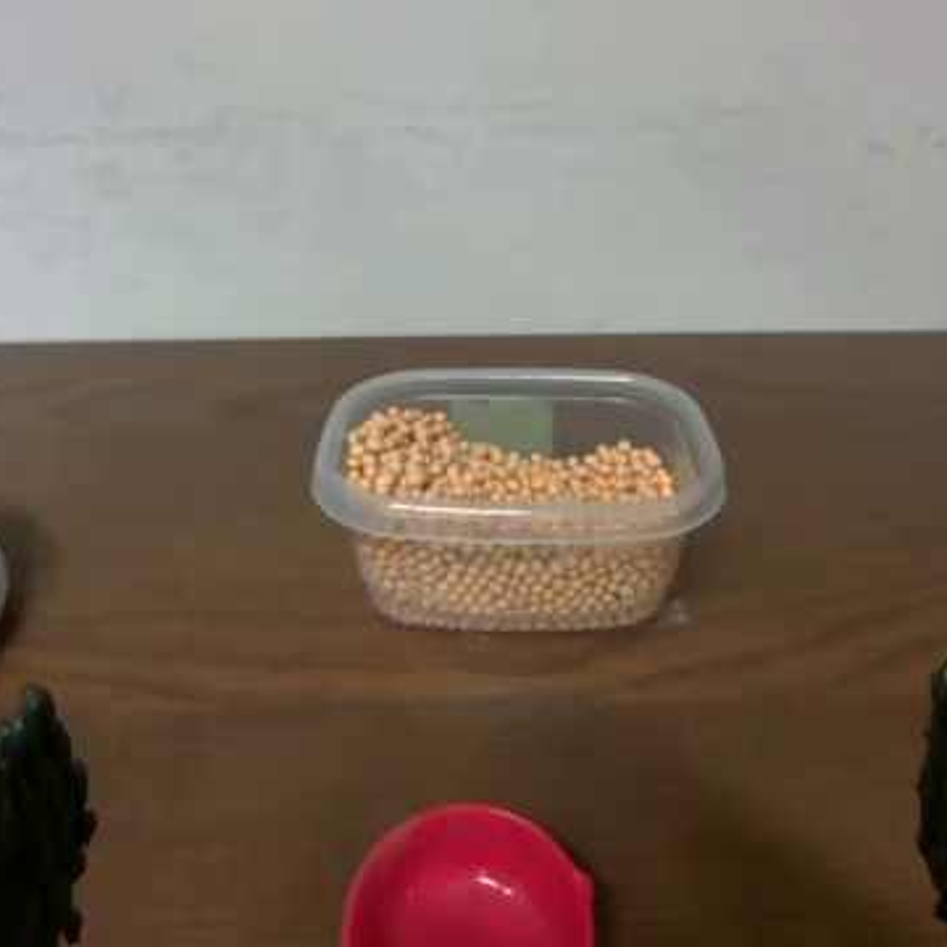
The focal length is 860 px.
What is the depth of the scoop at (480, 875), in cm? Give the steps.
Real span ≈ 6.0 cm
Edge pixels: (356, 875), (585, 875)
Apparent span = 585 - 356 = 229 px
Distance = focal length × real span / apparent span = 860 × 6.0 / 229 = 22.5 cm
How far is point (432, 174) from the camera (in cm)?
56.1
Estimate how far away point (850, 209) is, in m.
0.582
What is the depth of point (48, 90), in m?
0.526
